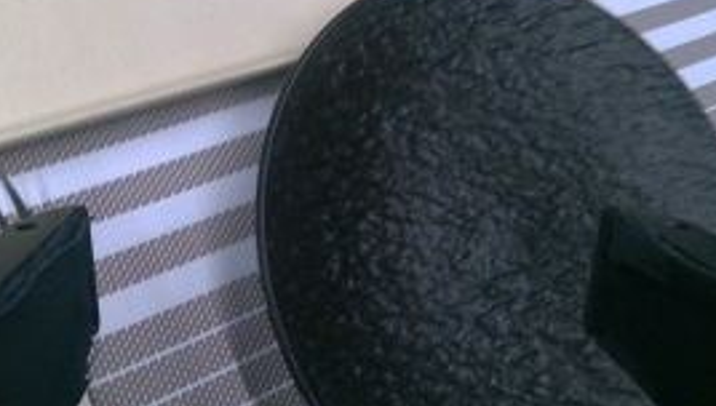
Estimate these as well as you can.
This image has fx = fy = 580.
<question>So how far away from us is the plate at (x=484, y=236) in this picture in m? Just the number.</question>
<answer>0.222</answer>
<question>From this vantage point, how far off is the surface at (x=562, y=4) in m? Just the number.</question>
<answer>0.247</answer>
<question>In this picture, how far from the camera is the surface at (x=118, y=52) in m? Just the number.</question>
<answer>0.186</answer>
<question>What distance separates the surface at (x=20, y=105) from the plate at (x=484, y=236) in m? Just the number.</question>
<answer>0.166</answer>
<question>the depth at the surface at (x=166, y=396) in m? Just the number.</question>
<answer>0.173</answer>
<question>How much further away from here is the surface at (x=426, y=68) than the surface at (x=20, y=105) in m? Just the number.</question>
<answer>0.052</answer>
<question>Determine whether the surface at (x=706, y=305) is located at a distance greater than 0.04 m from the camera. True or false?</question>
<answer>true</answer>
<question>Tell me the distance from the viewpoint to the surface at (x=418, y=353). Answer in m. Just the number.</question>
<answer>0.198</answer>
